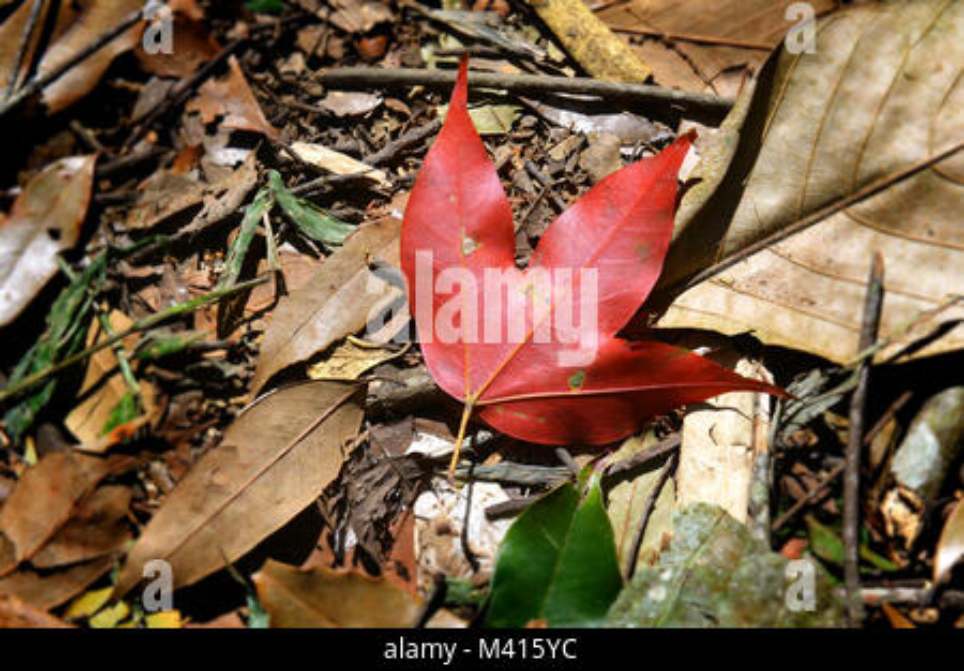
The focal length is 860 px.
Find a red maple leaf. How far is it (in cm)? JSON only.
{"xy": [555, 288], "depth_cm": 21.9}
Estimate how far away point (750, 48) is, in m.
0.253
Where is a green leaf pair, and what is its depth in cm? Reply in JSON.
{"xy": [558, 562], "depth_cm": 21.5}
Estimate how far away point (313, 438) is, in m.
0.229
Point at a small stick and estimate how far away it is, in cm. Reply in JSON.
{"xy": [534, 88], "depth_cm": 25.5}
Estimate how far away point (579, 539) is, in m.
0.215
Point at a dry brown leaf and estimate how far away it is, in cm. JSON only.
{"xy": [249, 481], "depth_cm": 22.2}
